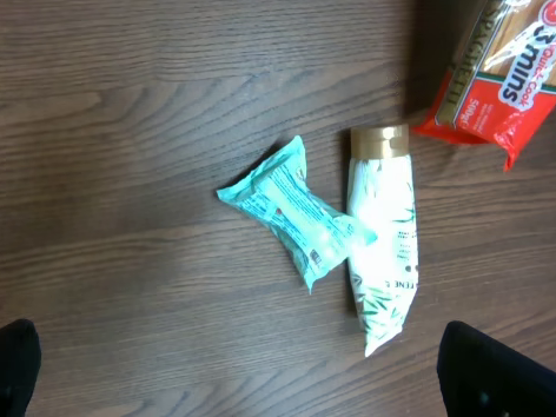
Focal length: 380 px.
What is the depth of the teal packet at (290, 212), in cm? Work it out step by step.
True size ≈ 11.2 cm
Edge pixels: (259, 166), (330, 270)
Size in pixels = sqrt((330 - 259)^2 + (270 - 166)^2) = 126 px
Depth = focal length * true size / size in pixels = 380 * 11.2 / 126 = 33.8 cm
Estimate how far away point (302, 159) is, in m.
0.332
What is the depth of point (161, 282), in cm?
35.1
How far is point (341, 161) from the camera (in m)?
0.359
